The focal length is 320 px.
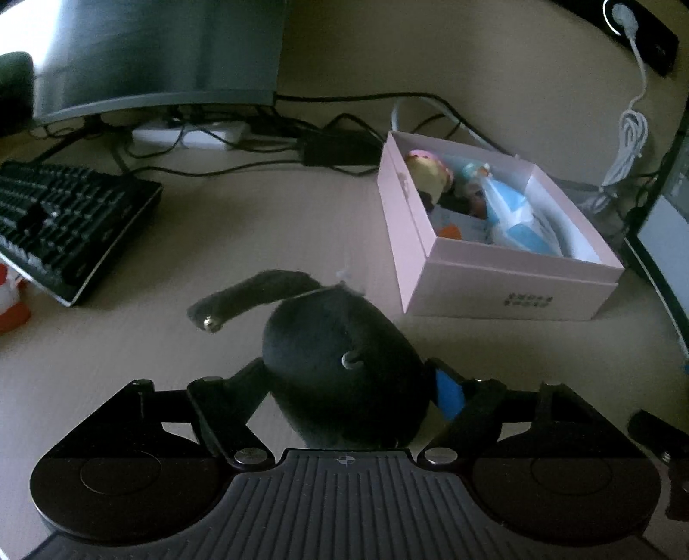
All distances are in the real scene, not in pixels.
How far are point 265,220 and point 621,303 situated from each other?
1.351 feet

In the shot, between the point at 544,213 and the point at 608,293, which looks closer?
the point at 608,293

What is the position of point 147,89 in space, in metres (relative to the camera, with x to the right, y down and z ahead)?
(-0.227, -0.225, 0.265)

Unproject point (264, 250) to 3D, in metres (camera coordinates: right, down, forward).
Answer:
(-0.068, -0.030, 0.260)

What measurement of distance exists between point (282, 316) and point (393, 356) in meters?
0.050

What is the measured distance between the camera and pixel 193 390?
9.0 cm

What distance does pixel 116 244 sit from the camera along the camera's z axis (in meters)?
0.215

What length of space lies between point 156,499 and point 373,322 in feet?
0.352

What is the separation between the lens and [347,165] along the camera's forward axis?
1.258 ft

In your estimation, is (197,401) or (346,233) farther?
(346,233)

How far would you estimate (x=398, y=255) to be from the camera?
25.7 cm

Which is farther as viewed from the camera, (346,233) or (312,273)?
(346,233)

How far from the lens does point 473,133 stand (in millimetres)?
365

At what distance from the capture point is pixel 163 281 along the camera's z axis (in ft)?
0.728

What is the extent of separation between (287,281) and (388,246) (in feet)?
0.533

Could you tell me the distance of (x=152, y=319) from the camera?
197 mm

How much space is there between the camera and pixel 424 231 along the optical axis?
202mm
